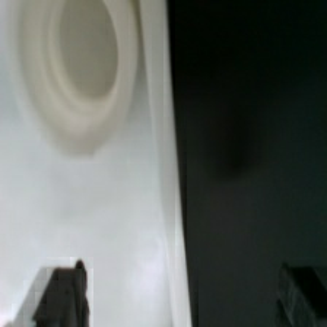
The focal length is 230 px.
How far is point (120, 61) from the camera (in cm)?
9.4
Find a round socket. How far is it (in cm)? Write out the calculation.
Location: (81, 66)
Opposite edges: (12, 77), (134, 77)
Size in the image = 134 − 12 = 122 px
Physical size ≈ 4.8 cm
Distance = focal length × physical size ÷ size in the image = 230 × 4.8 ÷ 122 = 9.0 cm
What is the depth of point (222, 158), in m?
0.11
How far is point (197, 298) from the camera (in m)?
0.12
